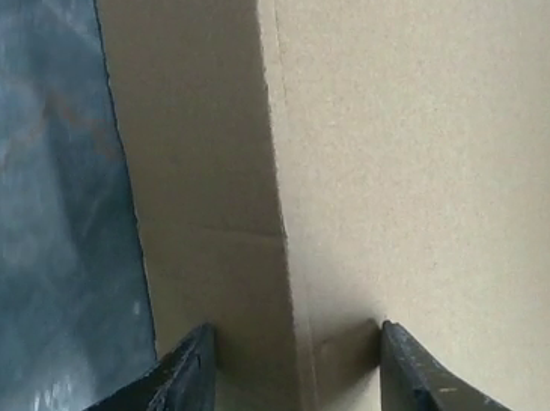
In camera coordinates, the point at (330, 371) has a depth of 13.1 centimeters.
In camera coordinates, the point at (475, 94) has a depth of 16.9 centimeters.
In camera coordinates, the point at (152, 202) has a depth of 15.3 centimeters.
In camera coordinates, the point at (110, 29) has a depth of 15.1 centimeters.
In camera coordinates, the point at (504, 137) has a depth of 18.2 centimeters.
